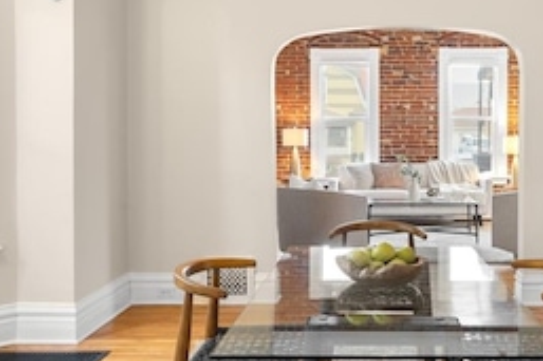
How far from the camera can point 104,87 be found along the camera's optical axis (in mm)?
4722

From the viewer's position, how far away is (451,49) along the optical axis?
9.32 metres

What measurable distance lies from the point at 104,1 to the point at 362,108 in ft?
18.0

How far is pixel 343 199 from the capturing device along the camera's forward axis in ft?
16.3

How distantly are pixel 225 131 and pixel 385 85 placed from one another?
5.01 meters

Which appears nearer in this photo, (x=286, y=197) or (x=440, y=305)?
(x=440, y=305)

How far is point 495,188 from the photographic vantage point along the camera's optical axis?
28.5 ft

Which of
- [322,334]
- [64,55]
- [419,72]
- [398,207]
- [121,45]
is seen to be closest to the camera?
[322,334]

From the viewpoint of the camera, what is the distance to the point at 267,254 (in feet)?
16.5

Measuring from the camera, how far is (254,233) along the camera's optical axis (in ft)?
16.5

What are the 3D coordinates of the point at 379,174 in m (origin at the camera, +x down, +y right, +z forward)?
(-0.09, 1.47, 9.07)

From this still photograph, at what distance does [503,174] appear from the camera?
29.7ft

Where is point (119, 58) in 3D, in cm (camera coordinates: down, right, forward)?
(-86, -102, 495)

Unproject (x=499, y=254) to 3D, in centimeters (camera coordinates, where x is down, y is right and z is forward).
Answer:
(48, 147, 425)

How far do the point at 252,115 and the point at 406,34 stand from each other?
509 cm

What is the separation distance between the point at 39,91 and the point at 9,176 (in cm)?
52

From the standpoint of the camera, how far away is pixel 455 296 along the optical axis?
2.26 m

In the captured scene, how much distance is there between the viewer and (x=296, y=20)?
16.0ft

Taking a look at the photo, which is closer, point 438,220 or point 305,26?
point 305,26

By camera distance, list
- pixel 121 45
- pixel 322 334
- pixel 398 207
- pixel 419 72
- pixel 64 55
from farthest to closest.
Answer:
pixel 419 72, pixel 398 207, pixel 121 45, pixel 64 55, pixel 322 334

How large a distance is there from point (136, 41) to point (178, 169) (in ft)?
3.17

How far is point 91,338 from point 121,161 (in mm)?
1249
